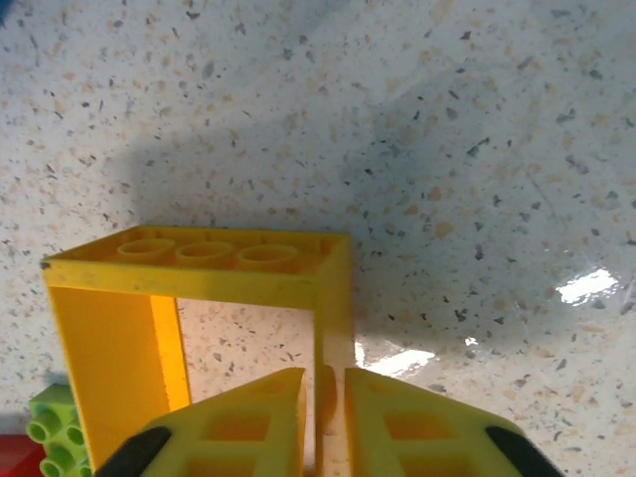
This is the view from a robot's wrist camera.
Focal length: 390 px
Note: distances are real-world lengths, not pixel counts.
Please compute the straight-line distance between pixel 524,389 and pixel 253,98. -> 0.101 m
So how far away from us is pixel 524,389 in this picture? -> 0.100 m
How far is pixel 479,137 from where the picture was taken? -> 0.086 m
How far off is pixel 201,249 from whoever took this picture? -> 0.092 m
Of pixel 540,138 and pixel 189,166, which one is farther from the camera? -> Pixel 189,166
